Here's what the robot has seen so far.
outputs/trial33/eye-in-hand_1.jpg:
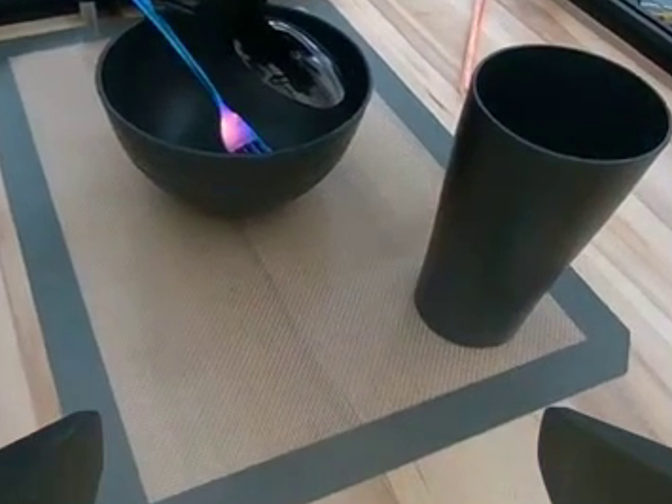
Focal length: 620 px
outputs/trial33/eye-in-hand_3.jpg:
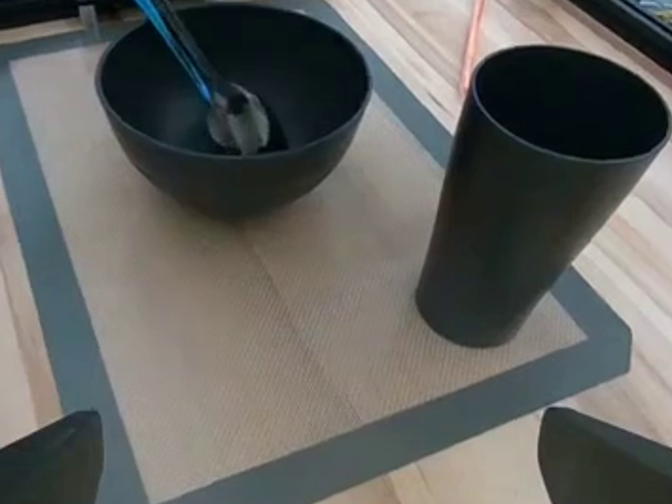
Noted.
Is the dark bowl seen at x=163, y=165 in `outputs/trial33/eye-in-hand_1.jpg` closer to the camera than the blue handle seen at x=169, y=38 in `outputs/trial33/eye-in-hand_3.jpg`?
Yep
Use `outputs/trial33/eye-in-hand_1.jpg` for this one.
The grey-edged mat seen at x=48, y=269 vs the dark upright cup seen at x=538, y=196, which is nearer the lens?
The dark upright cup
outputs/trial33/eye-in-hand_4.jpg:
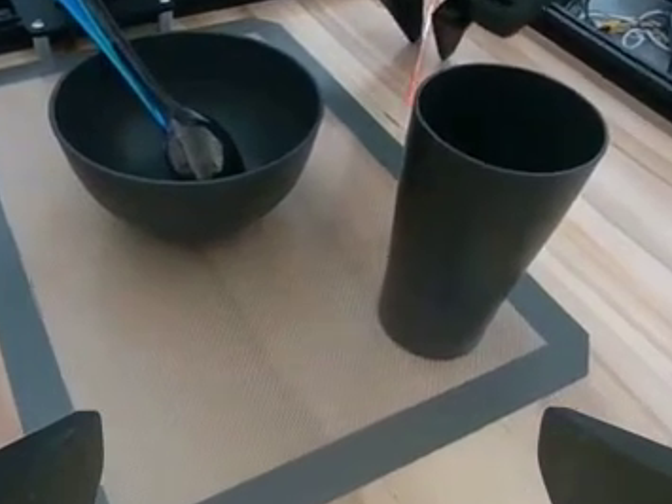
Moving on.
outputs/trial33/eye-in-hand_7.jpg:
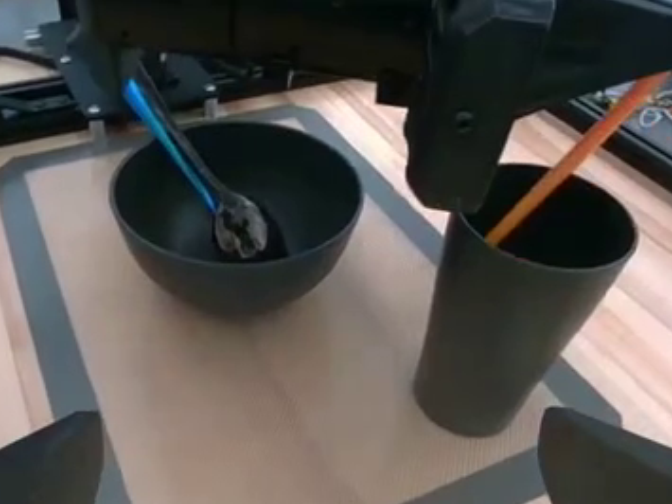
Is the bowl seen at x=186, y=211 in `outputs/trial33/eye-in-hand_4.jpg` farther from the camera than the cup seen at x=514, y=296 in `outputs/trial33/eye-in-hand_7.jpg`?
Yep
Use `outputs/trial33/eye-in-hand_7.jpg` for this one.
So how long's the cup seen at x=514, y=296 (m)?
0.140 meters
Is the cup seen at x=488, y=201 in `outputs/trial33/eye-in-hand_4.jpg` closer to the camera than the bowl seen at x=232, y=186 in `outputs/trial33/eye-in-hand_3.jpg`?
Yep
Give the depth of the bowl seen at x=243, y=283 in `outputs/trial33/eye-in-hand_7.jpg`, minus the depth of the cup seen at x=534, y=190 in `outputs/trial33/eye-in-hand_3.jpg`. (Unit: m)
0.093 meters
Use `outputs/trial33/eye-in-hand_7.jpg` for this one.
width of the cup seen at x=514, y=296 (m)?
0.069 meters
